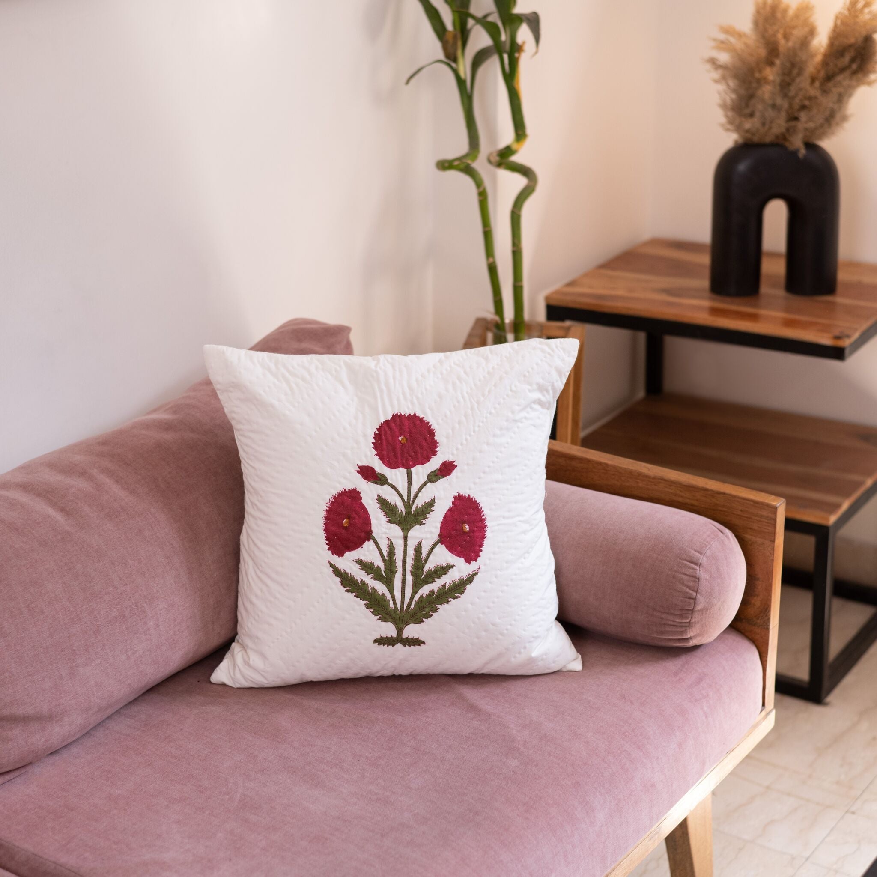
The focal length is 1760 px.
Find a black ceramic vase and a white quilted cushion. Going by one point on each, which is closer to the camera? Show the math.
Black ceramic vase: at (748, 206), depth ≈ 281.9 cm
White quilted cushion: at (365, 518), depth ≈ 207.5 cm
Comparison: 207.5 < 281.9
Closer to the camera: white quilted cushion
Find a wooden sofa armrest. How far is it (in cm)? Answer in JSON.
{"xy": [711, 504], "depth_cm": 223.4}
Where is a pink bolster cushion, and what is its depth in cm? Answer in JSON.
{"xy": [641, 568], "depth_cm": 214.3}
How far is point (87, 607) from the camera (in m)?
2.004
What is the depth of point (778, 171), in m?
2.780
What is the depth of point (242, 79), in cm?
246.6
